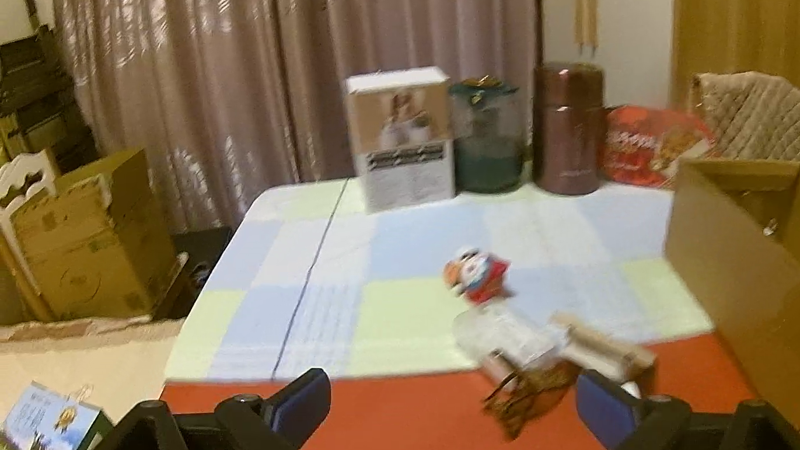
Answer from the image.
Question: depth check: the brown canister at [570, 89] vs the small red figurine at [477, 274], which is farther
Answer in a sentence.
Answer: Out of the brown canister at [570, 89] and the small red figurine at [477, 274], the one further from the camera is the brown canister.

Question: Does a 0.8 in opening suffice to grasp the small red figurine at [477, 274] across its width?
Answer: no

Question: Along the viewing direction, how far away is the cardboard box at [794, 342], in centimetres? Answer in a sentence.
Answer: Relative to the camera, the cardboard box at [794, 342] sits at a depth of 26.0 cm.

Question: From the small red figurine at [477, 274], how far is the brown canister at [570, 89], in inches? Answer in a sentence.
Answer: From the small red figurine at [477, 274] to the brown canister at [570, 89] it is 13.0 in.

